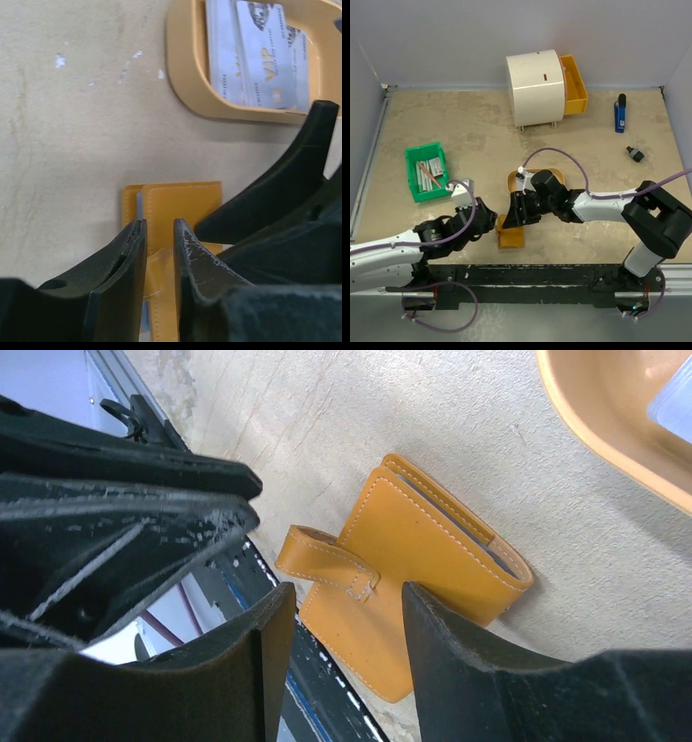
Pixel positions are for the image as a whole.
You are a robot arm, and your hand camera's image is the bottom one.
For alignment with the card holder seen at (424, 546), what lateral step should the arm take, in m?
Right 0.029 metres
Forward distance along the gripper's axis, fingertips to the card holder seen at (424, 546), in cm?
About 0.5 centimetres
